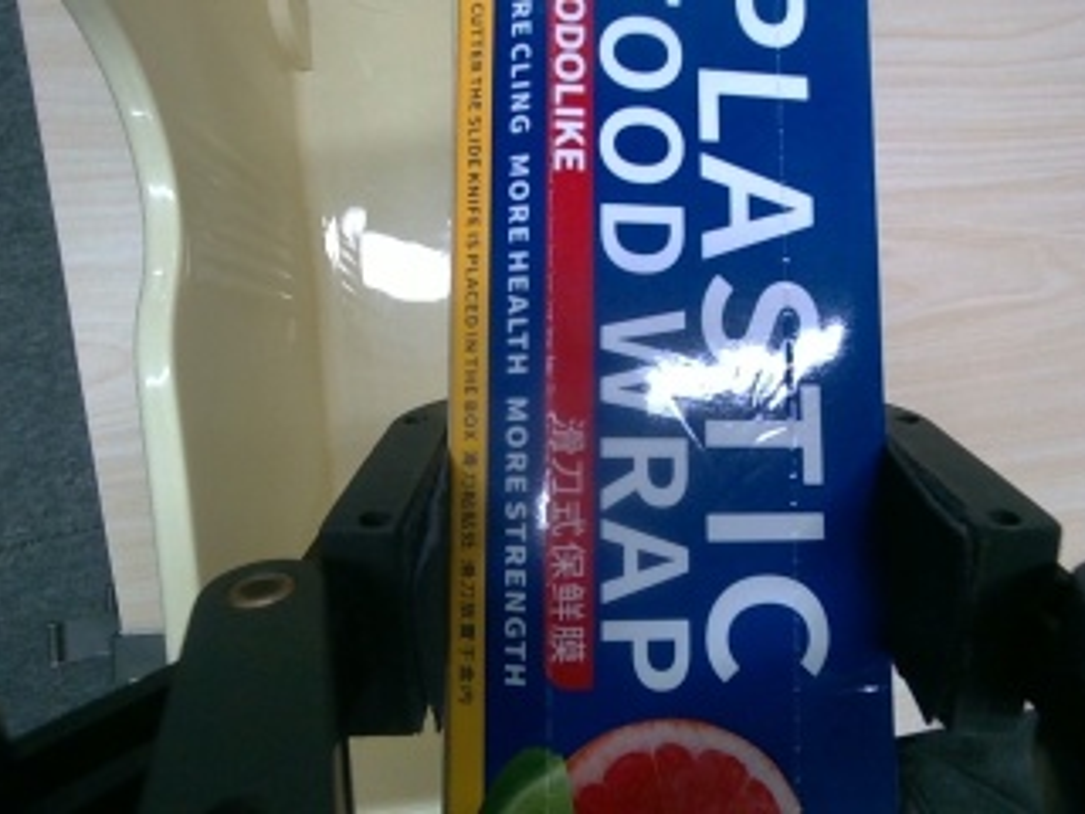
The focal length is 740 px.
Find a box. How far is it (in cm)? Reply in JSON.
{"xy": [673, 666], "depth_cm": 8.5}
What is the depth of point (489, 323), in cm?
8.9
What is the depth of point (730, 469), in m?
0.09
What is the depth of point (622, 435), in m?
0.09
